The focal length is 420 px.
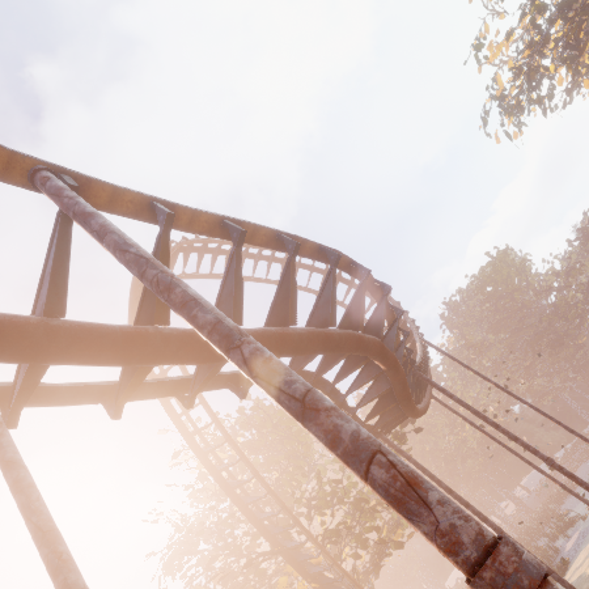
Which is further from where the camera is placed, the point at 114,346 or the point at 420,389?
the point at 420,389

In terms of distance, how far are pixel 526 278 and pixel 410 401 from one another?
65736mm

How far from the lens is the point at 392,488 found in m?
1.35

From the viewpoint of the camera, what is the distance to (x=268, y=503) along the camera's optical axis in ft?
64.1

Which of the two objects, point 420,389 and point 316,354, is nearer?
point 316,354

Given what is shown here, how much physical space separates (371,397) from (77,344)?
21.9 ft

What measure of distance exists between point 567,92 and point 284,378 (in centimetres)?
7170

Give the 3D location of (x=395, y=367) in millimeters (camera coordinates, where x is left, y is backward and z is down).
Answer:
(-1920, -7706, 1404)

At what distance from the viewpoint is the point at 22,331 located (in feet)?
9.83

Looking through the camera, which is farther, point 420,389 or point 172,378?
point 420,389

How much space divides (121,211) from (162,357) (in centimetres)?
141

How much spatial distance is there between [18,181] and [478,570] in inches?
155

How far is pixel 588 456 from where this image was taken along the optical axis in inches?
2160

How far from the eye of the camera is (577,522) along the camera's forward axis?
104 feet

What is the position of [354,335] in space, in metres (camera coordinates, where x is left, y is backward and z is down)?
(-0.89, -6.11, 0.64)

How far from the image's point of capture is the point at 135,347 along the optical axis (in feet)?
11.6

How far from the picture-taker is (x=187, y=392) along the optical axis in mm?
5431

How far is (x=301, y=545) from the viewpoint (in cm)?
1712

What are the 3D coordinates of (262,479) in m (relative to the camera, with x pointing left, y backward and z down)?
(1.25, -15.88, 7.39)

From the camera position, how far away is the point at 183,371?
52.7 ft

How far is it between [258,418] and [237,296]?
20414 millimetres

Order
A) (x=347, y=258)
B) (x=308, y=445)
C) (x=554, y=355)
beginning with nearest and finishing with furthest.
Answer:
(x=347, y=258)
(x=308, y=445)
(x=554, y=355)

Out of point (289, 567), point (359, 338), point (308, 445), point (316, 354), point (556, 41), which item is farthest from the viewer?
point (556, 41)
